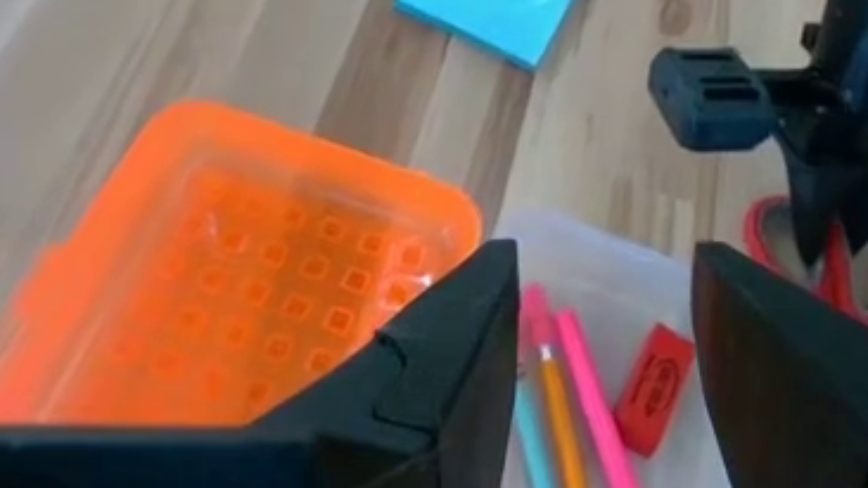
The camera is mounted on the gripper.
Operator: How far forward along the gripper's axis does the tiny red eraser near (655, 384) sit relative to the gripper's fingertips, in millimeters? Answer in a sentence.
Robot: The gripper's remaining advance to be level with the tiny red eraser near (655, 384) is 161 mm.
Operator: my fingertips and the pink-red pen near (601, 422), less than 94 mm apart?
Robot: Nope
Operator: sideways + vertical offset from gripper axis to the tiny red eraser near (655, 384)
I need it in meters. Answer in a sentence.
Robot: The sideways and vertical offset from the gripper's axis to the tiny red eraser near (655, 384) is 0.032 m right and 0.139 m down.
